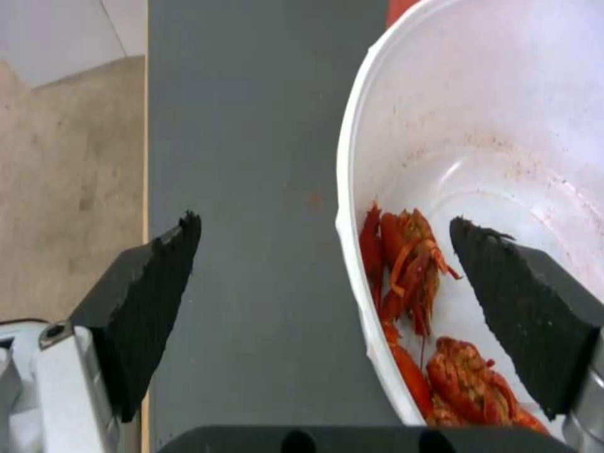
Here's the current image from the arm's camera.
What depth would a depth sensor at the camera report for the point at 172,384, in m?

0.191

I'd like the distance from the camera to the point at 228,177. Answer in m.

0.242

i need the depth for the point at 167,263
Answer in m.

0.097

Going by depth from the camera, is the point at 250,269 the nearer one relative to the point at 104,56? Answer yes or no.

Yes.

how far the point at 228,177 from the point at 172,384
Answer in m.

0.117

